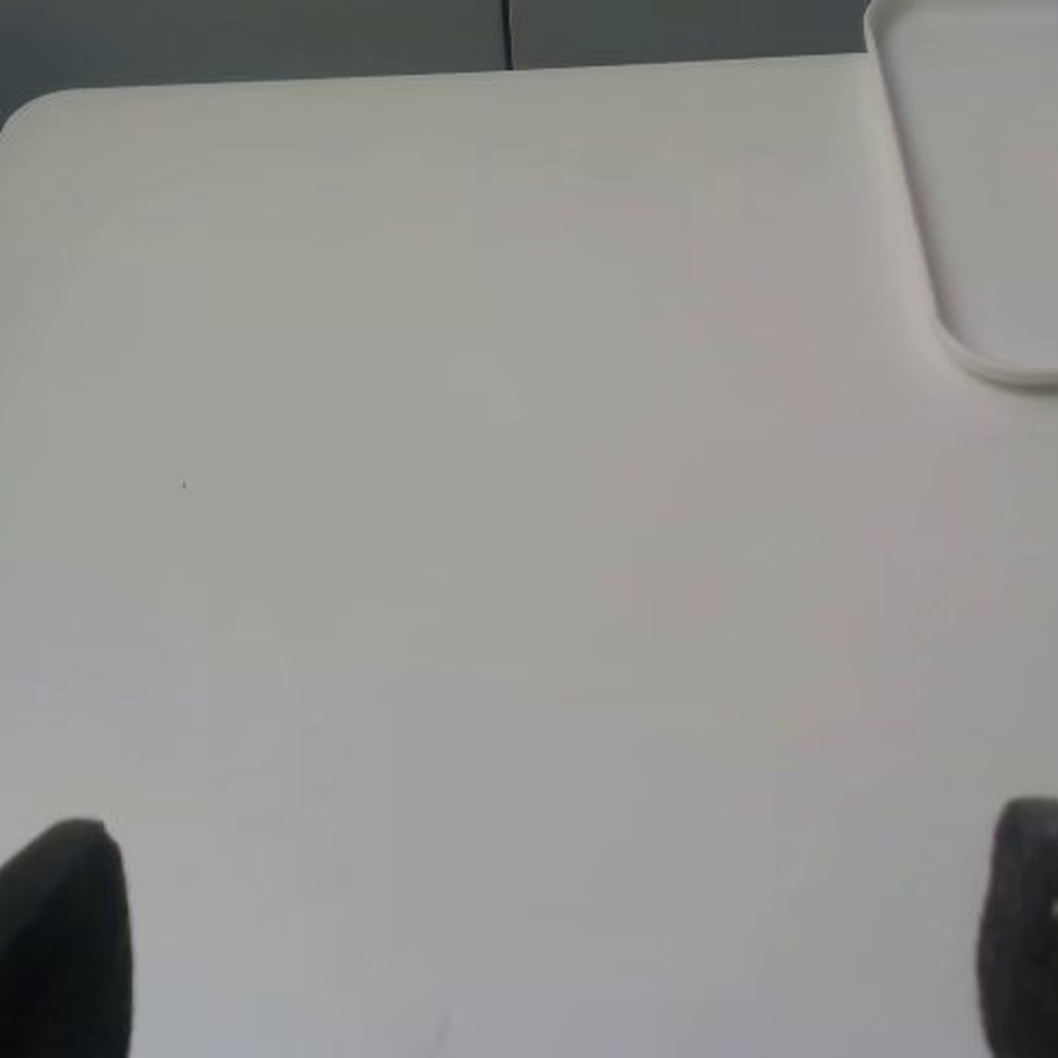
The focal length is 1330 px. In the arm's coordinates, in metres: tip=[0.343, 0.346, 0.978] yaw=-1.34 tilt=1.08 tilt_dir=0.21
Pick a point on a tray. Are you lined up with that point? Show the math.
Tray: pixel (1023, 243)
Where the gripper would land, going straight down: below the image
Error right in the image ~ 0.192 m
Error up in the image ~ 0.330 m
Image right, in the arm's axes = (cos(yaw), sin(yaw)) = (cos(-1.34), sin(-1.34)) = (0.229, -0.973)
Image up, in the arm's axes = (-sin(yaw), cos(yaw)) = (0.973, 0.229)
Move = error right * image right + error up * image up = 0.192 * (0.229, -0.973) + 0.330 * (0.973, 0.229) = (0.365, -0.111) m
Goal = tip + move = (0.343, 0.346) + (0.365, -0.111) = (0.708, 0.235) m
Length of the move = sqrt(0.365**2 + (-0.111)**2) = 0.382 m
Lined up (within 0.02 m)? 0.382 >= 0.02, so no
